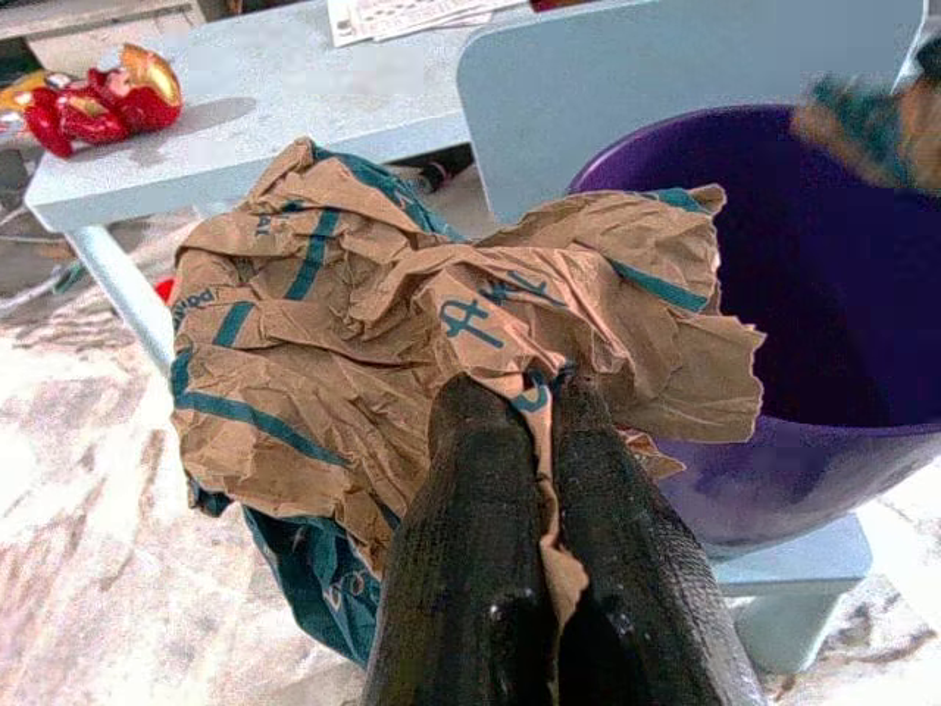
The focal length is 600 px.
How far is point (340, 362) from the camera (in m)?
0.120
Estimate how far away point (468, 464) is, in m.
0.066
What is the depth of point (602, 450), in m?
0.070
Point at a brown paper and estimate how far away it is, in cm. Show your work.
Position in the image: (328, 315)
Opposite edges: (176, 351), (754, 417)
Size in pixels = sqrt((754 - 176)^2 + (417 - 351)^2) = 582 px
Actual size ≈ 11.9 cm
Distance = focal length * actual size / size in pixels = 600 * 11.9 / 582 = 12.3 cm
